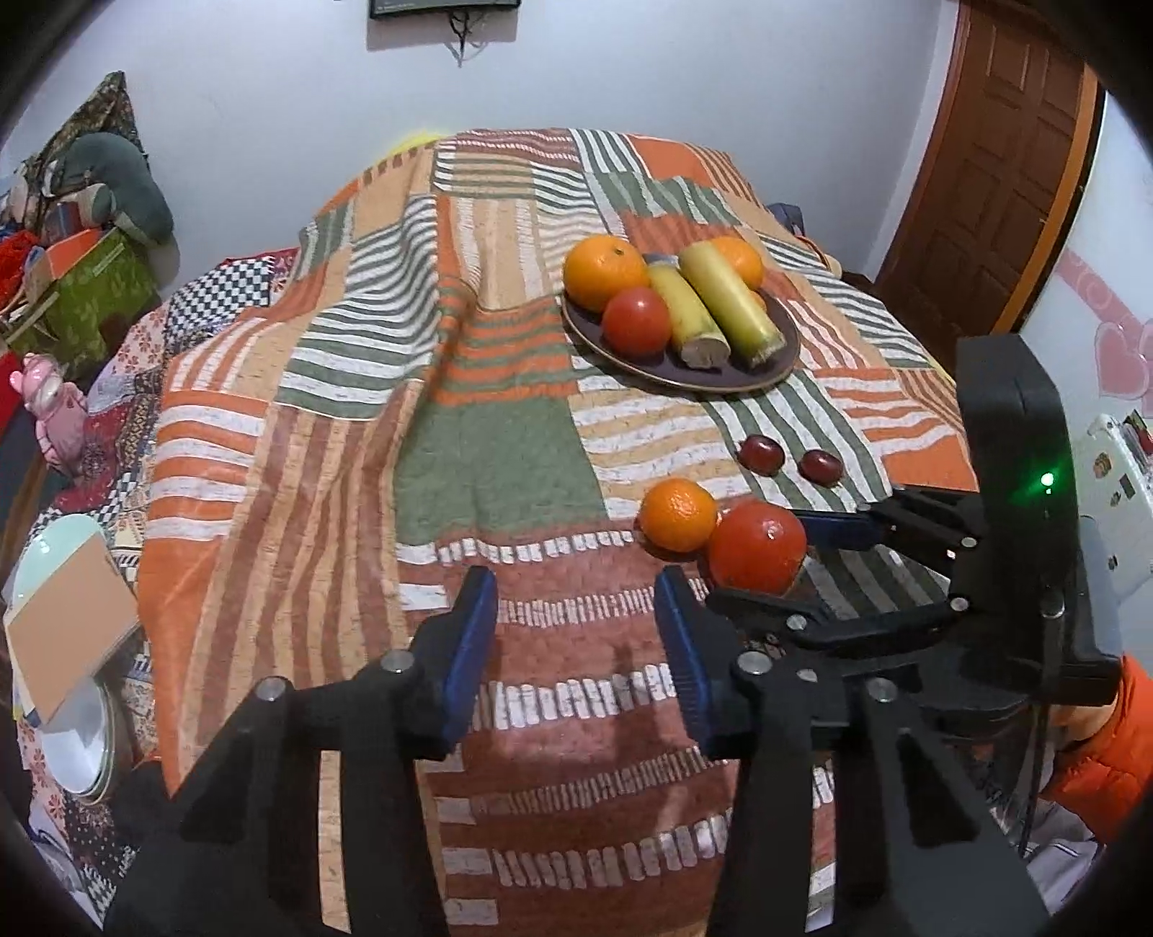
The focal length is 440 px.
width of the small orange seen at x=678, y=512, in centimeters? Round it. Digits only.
4

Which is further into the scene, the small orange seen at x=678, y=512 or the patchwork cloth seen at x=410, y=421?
patchwork cloth

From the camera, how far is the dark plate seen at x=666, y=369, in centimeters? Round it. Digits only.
30

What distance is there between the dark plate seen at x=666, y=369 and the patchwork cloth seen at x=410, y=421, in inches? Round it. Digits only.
7

